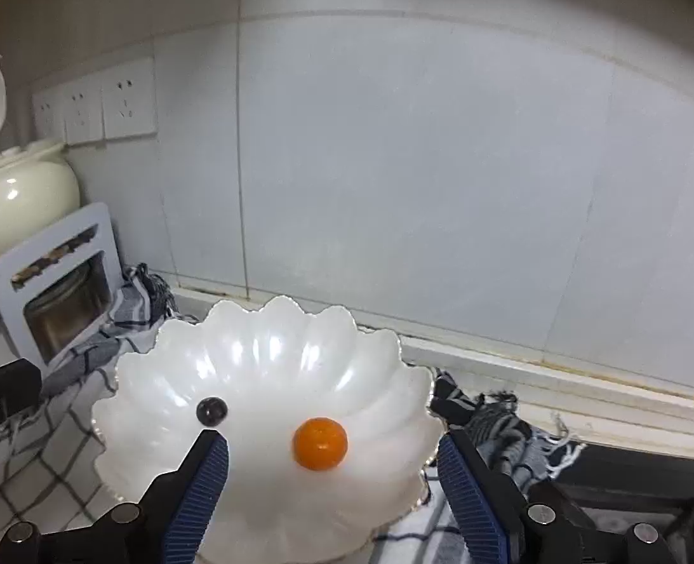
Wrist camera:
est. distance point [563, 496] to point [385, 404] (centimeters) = 17.8
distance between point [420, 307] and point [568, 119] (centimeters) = 23.3
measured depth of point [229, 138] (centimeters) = 36.1
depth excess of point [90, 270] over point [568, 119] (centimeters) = 14.7
